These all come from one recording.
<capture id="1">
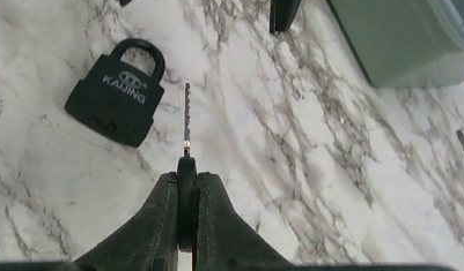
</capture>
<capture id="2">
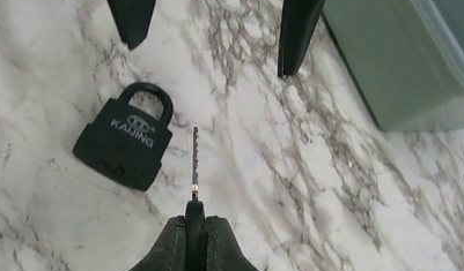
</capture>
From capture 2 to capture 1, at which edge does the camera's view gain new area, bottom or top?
Bottom
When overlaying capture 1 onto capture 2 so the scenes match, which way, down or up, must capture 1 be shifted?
Down
